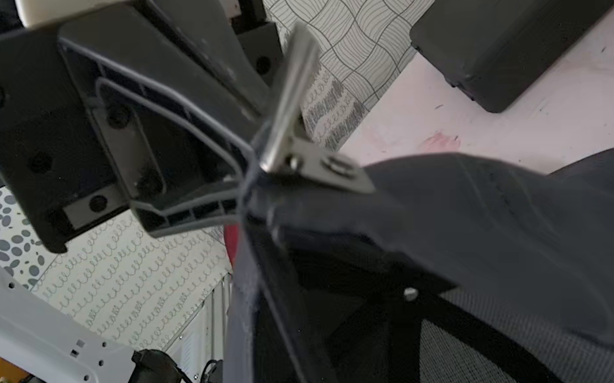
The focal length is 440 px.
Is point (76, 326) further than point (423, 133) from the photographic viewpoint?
No

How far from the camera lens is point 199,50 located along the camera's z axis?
0.378ft

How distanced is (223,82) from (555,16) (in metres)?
0.442

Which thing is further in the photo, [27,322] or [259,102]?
[27,322]

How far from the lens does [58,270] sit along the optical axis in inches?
31.18

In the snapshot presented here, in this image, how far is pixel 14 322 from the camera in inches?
17.38

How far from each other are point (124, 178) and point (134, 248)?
71.9 cm

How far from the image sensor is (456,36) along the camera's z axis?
0.515m

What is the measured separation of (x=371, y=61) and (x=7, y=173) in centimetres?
69.5

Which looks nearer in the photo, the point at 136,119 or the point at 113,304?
the point at 136,119

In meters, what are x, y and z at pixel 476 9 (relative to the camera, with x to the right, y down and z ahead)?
(0.204, -0.204, 0.513)

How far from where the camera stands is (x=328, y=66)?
757mm

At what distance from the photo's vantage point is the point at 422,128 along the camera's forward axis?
592 millimetres

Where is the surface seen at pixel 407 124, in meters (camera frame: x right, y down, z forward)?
(0.147, -0.092, 0.630)

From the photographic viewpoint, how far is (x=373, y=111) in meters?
0.744

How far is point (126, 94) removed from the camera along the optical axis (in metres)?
0.117

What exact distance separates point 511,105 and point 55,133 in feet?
1.505
